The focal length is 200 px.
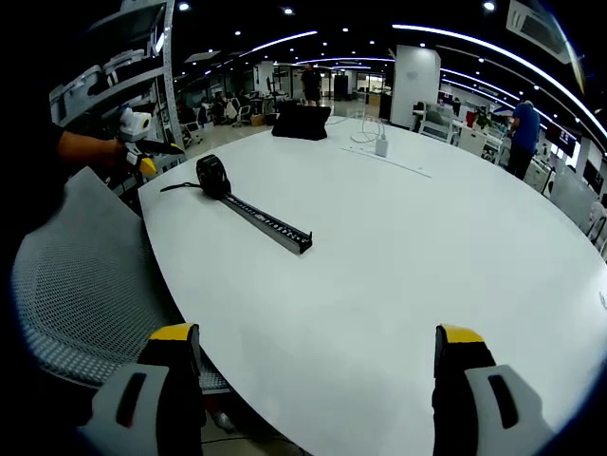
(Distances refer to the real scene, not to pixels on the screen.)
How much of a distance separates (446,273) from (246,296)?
26.7 cm

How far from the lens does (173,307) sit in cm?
21.8

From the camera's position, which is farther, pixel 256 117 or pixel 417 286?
pixel 256 117

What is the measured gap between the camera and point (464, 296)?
20.2cm

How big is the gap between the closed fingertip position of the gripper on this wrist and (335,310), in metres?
0.087

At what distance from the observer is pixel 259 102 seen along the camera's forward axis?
4306 mm

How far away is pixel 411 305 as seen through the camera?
0.204 meters

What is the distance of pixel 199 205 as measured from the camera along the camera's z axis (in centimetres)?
37.2

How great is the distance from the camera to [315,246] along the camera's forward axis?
0.280 metres

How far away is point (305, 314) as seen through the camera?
0.204m

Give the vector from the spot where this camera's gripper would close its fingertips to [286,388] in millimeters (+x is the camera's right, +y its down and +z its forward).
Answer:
(-26, 79, 19)

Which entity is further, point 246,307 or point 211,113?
point 211,113

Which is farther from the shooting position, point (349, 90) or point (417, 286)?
point (349, 90)

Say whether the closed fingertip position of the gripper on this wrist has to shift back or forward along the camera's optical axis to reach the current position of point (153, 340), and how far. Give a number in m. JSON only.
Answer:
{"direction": "back", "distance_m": 0.055}

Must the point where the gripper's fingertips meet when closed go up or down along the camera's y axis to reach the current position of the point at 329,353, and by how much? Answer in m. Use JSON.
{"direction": "down", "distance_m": 0.055}

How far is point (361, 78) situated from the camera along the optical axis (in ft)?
15.360

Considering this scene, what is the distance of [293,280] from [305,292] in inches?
0.89

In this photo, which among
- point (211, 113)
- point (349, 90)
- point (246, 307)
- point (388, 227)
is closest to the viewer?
point (246, 307)

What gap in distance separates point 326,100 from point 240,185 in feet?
20.538

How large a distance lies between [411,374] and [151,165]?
52.0 cm

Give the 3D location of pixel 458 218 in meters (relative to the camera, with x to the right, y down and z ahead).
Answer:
(0.296, -0.029, 0.327)

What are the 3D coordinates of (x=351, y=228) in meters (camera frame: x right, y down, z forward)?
(0.062, -0.008, 0.308)

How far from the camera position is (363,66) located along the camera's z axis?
440.3 centimetres

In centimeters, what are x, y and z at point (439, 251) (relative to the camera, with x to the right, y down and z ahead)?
(19.7, 2.7, 26.5)

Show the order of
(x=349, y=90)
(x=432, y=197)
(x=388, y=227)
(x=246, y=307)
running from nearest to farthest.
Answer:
(x=246, y=307) < (x=388, y=227) < (x=432, y=197) < (x=349, y=90)

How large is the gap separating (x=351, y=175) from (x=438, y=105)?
3.047m

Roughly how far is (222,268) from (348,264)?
168 mm
